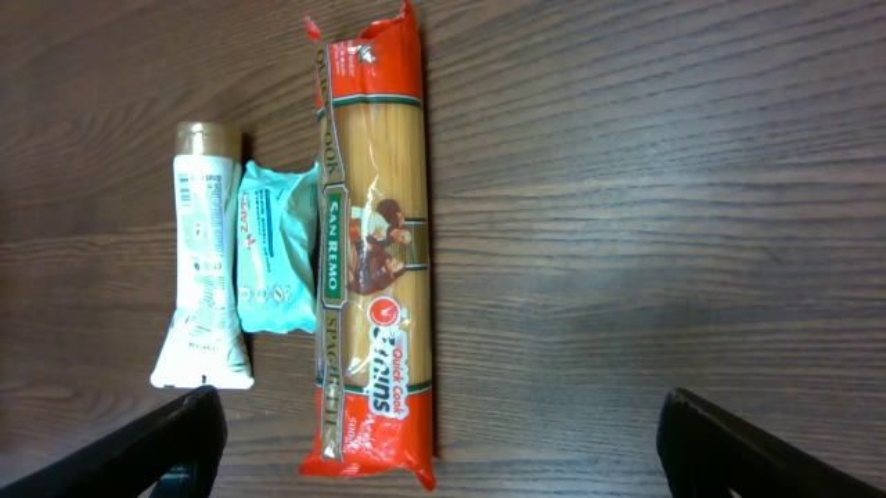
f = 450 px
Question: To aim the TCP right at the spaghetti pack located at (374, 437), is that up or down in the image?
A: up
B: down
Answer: B: down

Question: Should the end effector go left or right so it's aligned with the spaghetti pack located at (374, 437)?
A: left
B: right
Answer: A: left

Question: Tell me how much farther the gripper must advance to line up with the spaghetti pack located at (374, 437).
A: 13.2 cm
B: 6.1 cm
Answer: A: 13.2 cm

